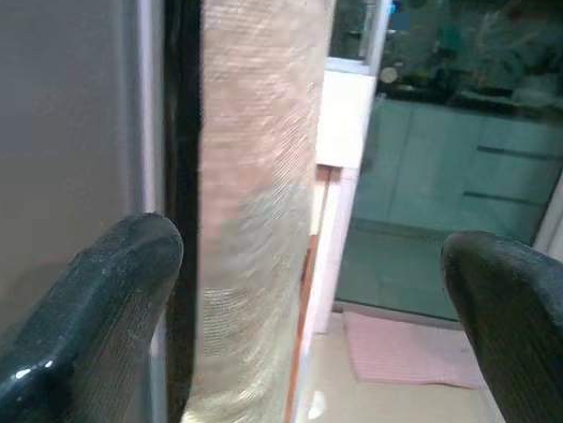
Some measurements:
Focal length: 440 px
Q: Hey, which is nearer the camera, the spot at pixel (166, 231) or the spot at pixel (109, 29)?
A: spot at pixel (166, 231)
Q: From the spot at pixel (527, 293), how far is the spot at pixel (33, 200)? Report lengths in centimetres. Roughly is fine.
A: 15
Q: Estimate the true distance between the spot at pixel (198, 414) and the spot at pixel (109, 29). Report lengths in centimetres. Roughly is fine.
A: 16
Q: For this photo, is the spot at pixel (198, 414) or the spot at pixel (33, 200) closer to the camera?
A: spot at pixel (33, 200)
Q: Estimate depth: the spot at pixel (137, 130). Report lengths in centimetres. Roughly is fine.
A: 14
